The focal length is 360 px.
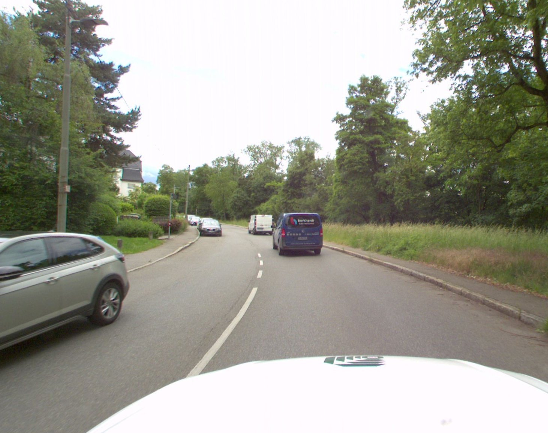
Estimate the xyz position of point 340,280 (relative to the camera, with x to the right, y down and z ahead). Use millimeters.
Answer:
(1809, 1660, 9344)

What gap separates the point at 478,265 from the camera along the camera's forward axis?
8.60 metres

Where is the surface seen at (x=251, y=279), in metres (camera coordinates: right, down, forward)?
(-0.51, 1.69, 10.24)

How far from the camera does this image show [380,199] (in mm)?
30765

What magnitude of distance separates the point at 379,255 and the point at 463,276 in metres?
5.88

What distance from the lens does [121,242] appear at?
7209 mm

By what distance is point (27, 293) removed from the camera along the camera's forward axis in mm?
4909

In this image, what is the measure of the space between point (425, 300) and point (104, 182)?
18.1 metres

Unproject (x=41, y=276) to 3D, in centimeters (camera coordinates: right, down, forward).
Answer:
(-276, 74, 518)

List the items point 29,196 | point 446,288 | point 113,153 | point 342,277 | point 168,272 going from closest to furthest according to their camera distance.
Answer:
point 446,288 < point 342,277 < point 168,272 < point 29,196 < point 113,153

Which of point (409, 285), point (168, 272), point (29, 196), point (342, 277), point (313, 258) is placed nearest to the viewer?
point (409, 285)

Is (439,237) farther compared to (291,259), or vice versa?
(291,259)

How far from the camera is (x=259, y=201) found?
3119 inches

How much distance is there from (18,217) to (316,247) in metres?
14.1

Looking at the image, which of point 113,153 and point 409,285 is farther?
point 113,153

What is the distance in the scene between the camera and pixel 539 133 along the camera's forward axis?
11365mm

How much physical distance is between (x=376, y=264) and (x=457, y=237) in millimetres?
3815

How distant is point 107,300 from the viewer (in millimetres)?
6394

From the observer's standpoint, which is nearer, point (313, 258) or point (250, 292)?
point (250, 292)

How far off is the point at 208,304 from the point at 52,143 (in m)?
15.3

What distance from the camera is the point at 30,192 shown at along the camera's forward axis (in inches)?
779

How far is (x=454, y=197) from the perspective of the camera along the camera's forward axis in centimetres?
2868

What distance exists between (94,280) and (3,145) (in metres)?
18.1
